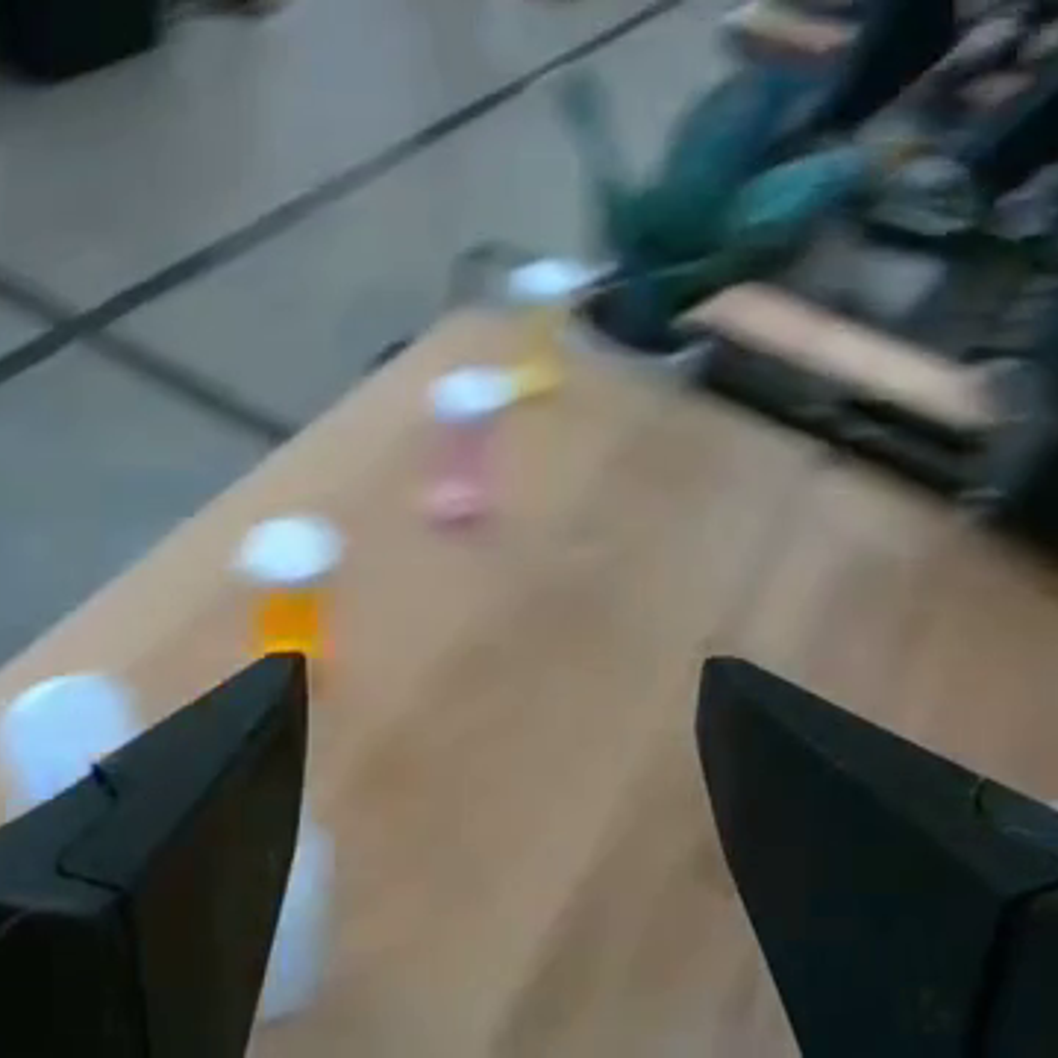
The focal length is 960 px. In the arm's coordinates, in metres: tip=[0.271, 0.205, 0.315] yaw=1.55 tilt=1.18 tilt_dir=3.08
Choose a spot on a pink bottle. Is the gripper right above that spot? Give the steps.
Pink bottle: pixel (471, 395)
Spot straight below the gripper: below the image
Gap right in the image ≈ 0.015 m
Gap up in the image ≈ 0.228 m
Image right, in the arm's axes = (cos(yaw), sin(yaw)) = (cos(1.55), sin(1.55)) = (0.021, 1.000)
Image up, in the arm's axes = (-sin(yaw), cos(yaw)) = (-1.000, 0.021)
Move = gap right × image right + gap up × image up = 0.015 × (0.021, 1.000) + 0.228 × (-1.000, 0.021) = (-0.228, 0.020) m
New position = tip + move = (0.271, 0.205) + (-0.228, 0.020) = (0.043, 0.225) m
Distance to move = √((-0.228)² + 0.020²) = 0.229 m
Lined up (within 0.02 m)? 0.229 ≥ 0.02, so no
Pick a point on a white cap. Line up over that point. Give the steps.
White cap: pixel (295, 545)
Spot straight below the gripper: below the image
Gap right in the image ≈ -0.041 m
Gap up in the image ≈ 0.142 m
Image right, in the arm's axes = (cos(yaw), sin(yaw)) = (cos(1.55), sin(1.55)) = (0.021, 1.000)
Image up, in the arm's axes = (-sin(yaw), cos(yaw)) = (-1.000, 0.021)
Move = gap right × image right + gap up × image up = -0.041 × (0.021, 1.000) + 0.142 × (-1.000, 0.021) = (-0.143, -0.038) m
New position = tip + move = (0.271, 0.205) + (-0.143, -0.038) = (0.128, 0.167) m
Distance to move = √((-0.143)² + (-0.038)²) = 0.148 m
Already lined up (within 0.02 m)? 0.148 ≥ 0.02, so no
